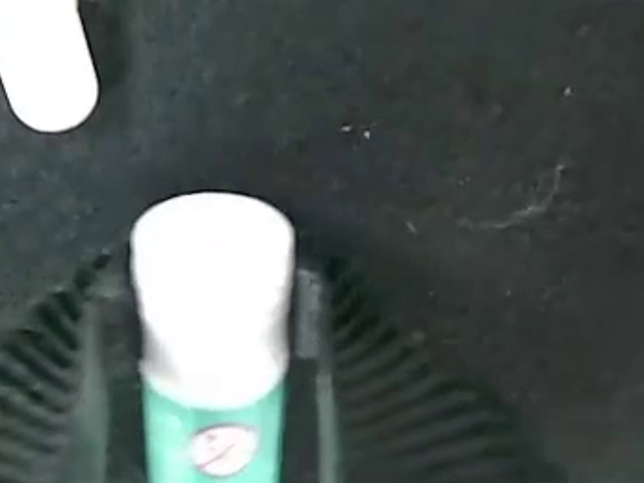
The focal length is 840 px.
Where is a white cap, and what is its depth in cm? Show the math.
Location: (210, 253)
Opposite edges: (213, 194), (213, 405)
Span in pixels = 405 - 194 = 211 px
Actual span ≈ 3.0 cm
Depth = focal length · actual span / span in pixels = 840 · 3.0 / 211 = 11.9 cm
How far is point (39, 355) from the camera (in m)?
0.105
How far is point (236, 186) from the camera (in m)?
0.122
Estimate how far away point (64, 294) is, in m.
0.114
